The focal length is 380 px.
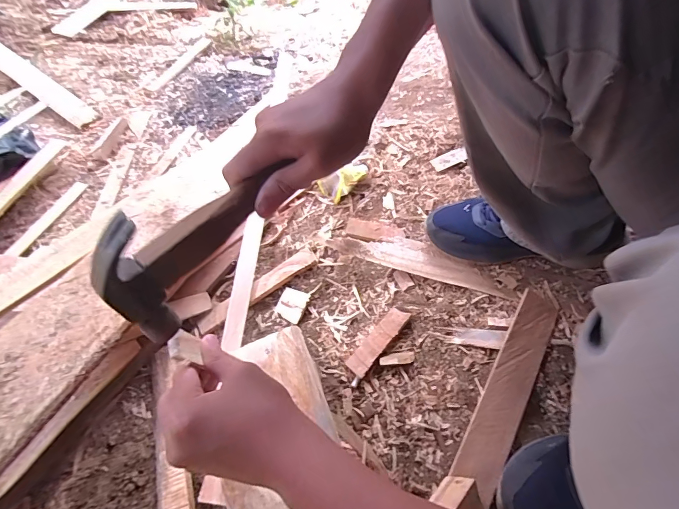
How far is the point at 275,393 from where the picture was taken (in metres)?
0.302

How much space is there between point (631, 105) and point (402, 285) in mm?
406

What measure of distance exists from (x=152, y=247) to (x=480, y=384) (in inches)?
16.97

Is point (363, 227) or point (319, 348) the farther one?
point (363, 227)

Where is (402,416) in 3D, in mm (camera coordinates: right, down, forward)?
(85, 209, 499)

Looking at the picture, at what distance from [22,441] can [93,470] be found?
105mm

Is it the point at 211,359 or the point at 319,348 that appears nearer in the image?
the point at 211,359

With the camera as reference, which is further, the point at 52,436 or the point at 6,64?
the point at 6,64

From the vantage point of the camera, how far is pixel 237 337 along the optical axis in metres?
0.586

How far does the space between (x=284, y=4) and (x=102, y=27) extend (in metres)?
0.656

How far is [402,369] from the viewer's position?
1.729 feet

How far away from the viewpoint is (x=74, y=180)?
0.768 m

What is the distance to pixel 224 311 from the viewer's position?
60.7cm

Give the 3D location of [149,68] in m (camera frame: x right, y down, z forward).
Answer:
(-0.473, -0.470, 0.970)

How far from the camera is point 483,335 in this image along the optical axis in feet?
1.744

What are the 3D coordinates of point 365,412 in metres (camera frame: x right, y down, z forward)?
(0.038, 0.207, 0.511)

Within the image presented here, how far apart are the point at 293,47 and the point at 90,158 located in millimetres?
603

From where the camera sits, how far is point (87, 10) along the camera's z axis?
3.604ft

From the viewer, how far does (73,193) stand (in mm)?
756

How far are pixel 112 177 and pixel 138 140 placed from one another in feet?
0.328

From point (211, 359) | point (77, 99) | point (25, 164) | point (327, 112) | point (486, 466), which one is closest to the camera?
point (327, 112)

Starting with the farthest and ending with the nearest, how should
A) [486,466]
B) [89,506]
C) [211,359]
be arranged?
[89,506]
[486,466]
[211,359]

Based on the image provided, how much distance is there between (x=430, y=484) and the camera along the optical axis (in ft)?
1.504
